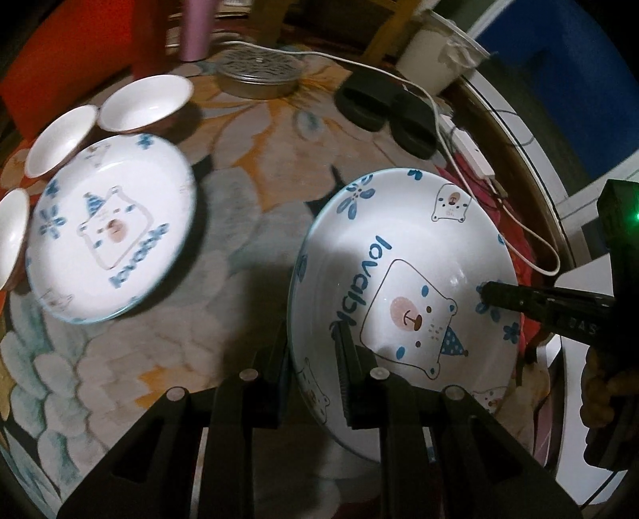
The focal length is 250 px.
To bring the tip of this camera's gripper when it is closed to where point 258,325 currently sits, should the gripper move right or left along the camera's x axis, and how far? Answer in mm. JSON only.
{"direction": "left", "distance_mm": 50}

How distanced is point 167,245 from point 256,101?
24.5cm

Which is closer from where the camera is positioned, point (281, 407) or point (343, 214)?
point (281, 407)

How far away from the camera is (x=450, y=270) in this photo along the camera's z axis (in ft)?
0.554

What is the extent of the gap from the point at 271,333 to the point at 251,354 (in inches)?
0.99

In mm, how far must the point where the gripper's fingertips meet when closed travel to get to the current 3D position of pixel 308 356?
24

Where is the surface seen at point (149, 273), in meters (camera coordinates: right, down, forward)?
(-0.139, 0.006, 0.167)

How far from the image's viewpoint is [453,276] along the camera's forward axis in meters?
0.169

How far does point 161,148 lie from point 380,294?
9.06 inches

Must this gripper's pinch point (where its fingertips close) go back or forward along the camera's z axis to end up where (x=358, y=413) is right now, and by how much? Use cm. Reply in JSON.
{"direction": "back", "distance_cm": 6.4}

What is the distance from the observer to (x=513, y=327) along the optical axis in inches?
5.72

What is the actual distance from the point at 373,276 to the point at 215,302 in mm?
129

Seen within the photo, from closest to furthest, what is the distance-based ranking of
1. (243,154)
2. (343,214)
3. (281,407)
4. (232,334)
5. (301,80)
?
1. (281,407)
2. (343,214)
3. (232,334)
4. (243,154)
5. (301,80)

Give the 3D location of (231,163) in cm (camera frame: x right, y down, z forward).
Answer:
(-9.5, -11.1, 23.9)

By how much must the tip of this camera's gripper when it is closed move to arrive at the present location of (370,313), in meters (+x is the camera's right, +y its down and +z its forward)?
(0.031, -0.006, 0.013)

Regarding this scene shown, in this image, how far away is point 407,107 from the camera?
0.346 meters

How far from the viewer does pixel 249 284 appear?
20.7 cm

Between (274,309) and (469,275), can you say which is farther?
(274,309)

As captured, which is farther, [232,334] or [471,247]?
[232,334]

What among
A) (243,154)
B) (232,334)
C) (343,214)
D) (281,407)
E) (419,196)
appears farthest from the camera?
(243,154)

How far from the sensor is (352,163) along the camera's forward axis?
30.2 cm

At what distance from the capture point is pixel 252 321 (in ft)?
0.647

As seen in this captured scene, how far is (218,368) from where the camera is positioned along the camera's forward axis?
17.4 cm

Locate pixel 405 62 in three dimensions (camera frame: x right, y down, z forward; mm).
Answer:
(254, -599, 505)

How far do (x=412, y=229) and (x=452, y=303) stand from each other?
0.064m

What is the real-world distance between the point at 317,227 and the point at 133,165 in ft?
0.706

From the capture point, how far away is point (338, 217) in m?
0.128
